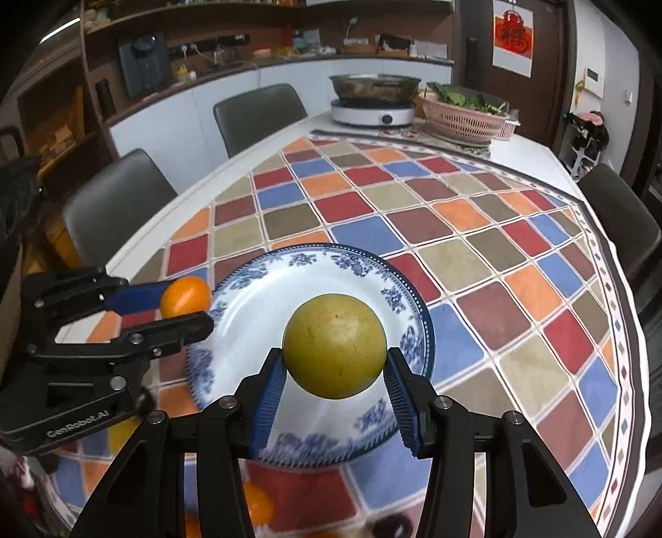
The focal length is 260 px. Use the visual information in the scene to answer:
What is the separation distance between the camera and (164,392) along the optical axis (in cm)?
18.9

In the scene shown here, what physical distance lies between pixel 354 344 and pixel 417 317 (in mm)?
126

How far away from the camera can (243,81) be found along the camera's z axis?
88.5 cm

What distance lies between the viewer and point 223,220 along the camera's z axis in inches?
13.89

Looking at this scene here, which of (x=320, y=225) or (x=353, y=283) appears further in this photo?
(x=320, y=225)

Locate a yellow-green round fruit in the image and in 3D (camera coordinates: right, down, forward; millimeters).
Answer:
[335, 346], at (0, 24, 101)

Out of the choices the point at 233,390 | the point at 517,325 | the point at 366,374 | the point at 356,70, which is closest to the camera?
the point at 366,374

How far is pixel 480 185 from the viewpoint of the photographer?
381 mm

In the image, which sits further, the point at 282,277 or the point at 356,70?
the point at 356,70

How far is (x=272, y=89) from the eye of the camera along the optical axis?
70.9 centimetres

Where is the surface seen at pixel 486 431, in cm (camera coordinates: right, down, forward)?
(4.8, 4.6, 6.0)

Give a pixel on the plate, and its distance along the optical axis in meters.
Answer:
(397,290), 0.232 meters

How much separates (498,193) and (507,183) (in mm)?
66

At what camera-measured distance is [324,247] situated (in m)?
0.27

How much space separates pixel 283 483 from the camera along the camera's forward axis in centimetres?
14.3

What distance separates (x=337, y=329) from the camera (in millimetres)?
102

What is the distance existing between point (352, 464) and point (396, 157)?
0.50m

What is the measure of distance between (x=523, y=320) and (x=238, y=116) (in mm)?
894

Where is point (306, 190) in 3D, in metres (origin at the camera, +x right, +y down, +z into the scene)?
(-0.045, -0.151, 0.385)
